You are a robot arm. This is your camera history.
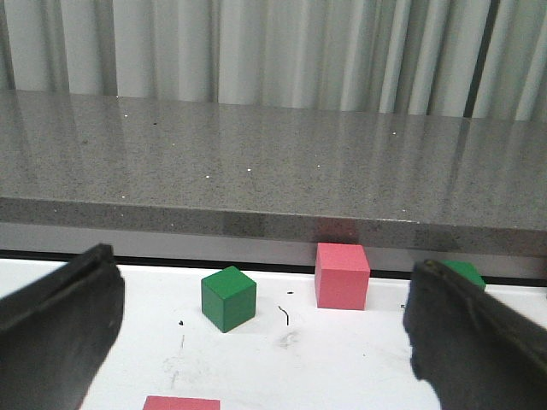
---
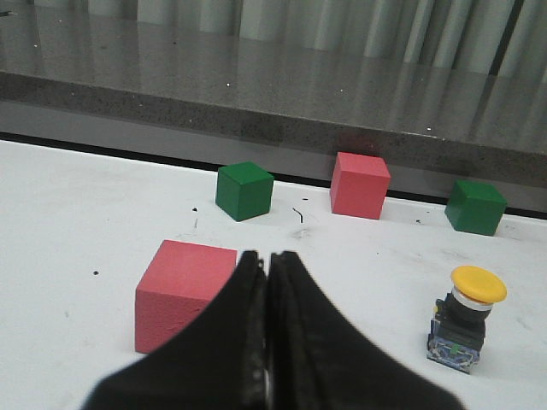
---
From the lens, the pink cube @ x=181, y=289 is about 27.8 centimeters away.
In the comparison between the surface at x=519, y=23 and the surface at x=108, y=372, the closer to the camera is the surface at x=108, y=372.
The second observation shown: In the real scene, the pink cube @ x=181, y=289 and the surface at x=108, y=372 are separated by 7.5 centimeters, point to point.
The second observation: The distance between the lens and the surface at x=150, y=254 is 40.5 centimeters.
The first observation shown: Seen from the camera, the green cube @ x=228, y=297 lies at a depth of 46.9 centimeters.
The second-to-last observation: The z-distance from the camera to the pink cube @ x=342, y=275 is 51.2 centimeters.
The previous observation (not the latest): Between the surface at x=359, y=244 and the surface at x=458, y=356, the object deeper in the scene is the surface at x=359, y=244.
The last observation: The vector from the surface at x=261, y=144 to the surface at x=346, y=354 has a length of 51.2 centimeters.
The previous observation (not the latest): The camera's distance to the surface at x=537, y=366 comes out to 6.2 centimeters.
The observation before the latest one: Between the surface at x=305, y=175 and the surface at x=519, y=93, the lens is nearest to the surface at x=305, y=175.
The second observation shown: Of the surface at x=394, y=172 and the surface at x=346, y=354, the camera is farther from the surface at x=394, y=172.
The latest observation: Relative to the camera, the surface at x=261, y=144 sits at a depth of 57.2 centimeters.
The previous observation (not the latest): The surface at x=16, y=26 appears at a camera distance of 107.7 centimeters.
